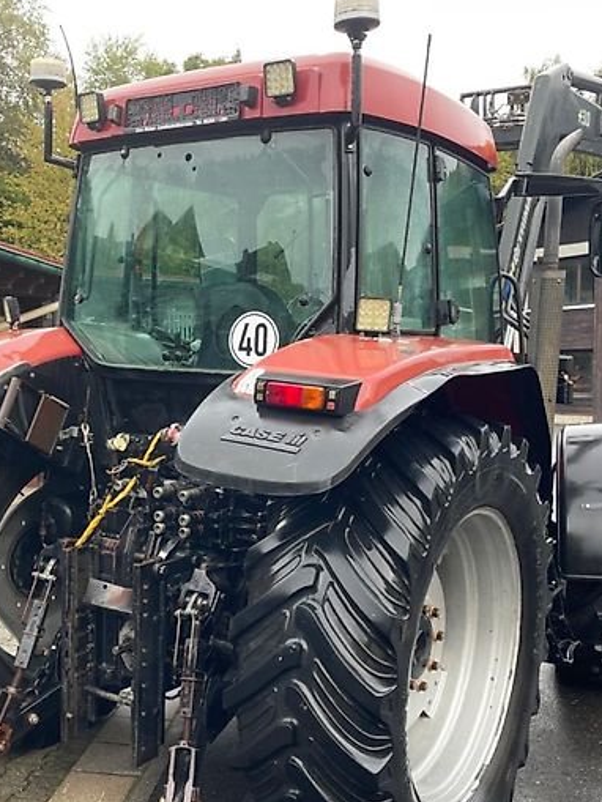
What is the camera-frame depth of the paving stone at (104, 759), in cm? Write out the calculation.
Edges: (75, 764), (136, 770)
Actual span across the view ~ 23.7 cm
Span in the image = sqrt((136 - 75)**2 + (770 - 764)**2) = 61 px
Focal length ~ 1020 px
Depth = focal length * actual span / span in the image = 1020 * 23.7 / 61 = 396.3 cm
